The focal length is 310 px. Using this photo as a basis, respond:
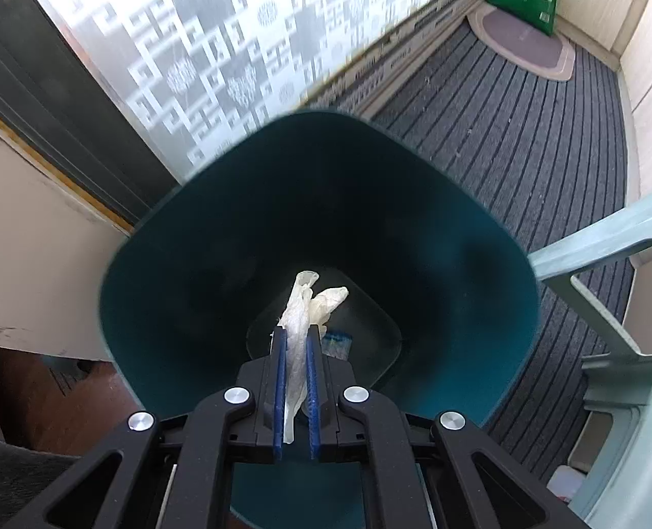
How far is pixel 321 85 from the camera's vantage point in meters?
0.391

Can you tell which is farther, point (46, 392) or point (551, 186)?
point (46, 392)

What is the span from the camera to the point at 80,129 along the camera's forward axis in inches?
5.75

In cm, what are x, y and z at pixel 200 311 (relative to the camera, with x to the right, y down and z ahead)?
(-11.9, 4.6, 28.1)

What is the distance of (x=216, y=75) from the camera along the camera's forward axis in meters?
0.237

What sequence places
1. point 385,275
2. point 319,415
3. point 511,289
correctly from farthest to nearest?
1. point 385,275
2. point 511,289
3. point 319,415

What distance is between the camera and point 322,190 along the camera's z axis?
0.890 feet

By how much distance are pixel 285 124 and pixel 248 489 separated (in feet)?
0.772

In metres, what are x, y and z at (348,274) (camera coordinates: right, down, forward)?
(0.032, 0.014, 0.439)

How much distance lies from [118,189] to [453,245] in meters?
0.262

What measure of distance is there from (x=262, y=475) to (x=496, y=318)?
185 mm

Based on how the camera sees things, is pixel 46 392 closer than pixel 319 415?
No

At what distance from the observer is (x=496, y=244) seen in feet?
0.581

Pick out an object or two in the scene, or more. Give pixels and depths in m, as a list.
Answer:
- bin [174,226]: 0.197 m

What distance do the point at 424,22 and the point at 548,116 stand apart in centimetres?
36.1

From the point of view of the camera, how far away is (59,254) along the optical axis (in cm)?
16.0

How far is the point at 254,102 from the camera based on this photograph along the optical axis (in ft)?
1.003

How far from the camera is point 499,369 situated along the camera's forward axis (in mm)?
157
